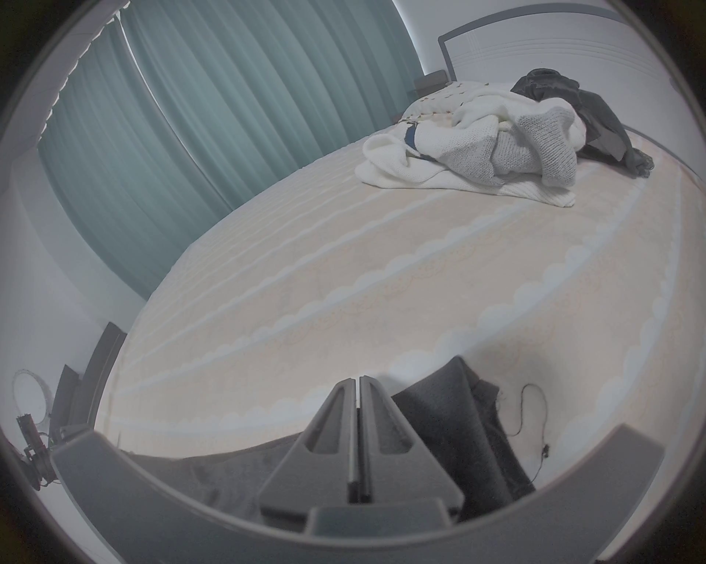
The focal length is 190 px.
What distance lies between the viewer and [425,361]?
9.5 centimetres

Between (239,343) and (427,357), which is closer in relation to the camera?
(427,357)

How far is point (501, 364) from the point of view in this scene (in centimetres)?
7.6

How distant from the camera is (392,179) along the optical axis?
0.246 m

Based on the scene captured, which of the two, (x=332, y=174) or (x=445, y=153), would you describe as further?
(x=332, y=174)

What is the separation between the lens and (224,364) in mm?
156

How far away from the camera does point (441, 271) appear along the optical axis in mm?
130

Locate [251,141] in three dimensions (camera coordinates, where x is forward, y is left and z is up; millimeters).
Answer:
(981, 663, 924)

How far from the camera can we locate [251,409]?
0.375ft

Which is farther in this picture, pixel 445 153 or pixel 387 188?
pixel 387 188

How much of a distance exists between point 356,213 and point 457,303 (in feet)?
0.587

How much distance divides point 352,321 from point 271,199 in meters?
0.630

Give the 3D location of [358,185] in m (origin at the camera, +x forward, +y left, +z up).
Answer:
(0.319, -0.011, 0.174)

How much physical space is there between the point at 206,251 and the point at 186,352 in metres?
0.496

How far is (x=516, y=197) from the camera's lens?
0.476 ft

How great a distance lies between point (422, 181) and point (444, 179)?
1.09 inches

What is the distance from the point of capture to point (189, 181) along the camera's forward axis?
100.2 cm

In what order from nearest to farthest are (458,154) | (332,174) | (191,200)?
(458,154) → (332,174) → (191,200)

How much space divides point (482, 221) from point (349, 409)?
6.86 inches

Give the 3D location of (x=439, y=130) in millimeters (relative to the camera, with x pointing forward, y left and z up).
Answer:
(185, -108, 189)

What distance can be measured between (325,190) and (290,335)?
33.6cm

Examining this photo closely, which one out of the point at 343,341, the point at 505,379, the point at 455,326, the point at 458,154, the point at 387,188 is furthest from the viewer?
the point at 387,188

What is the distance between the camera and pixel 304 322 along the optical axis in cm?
15.2
